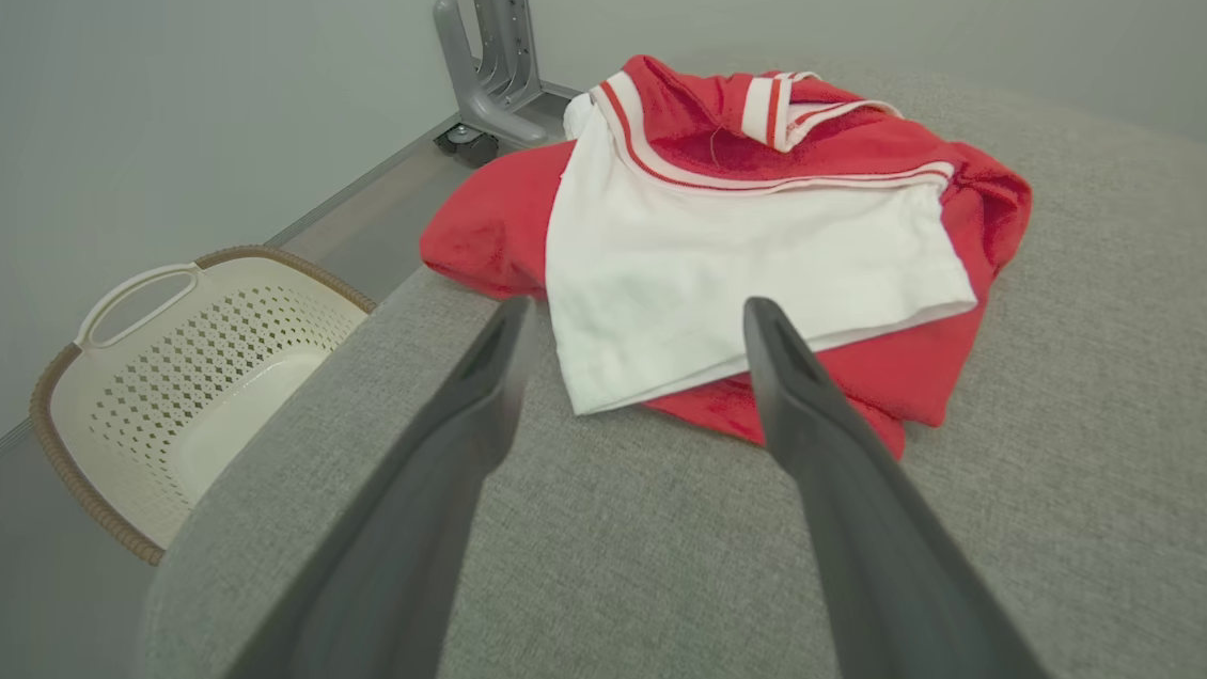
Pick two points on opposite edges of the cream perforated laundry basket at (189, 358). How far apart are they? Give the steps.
True size ≈ 25.0 cm
Edge pixels: (74, 494), (281, 252)
Size in the image = √((281 − 74)² + (494 − 252)²) = 318 px
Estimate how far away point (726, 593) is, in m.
0.14
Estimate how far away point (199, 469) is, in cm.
50.8
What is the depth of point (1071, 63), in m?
0.52
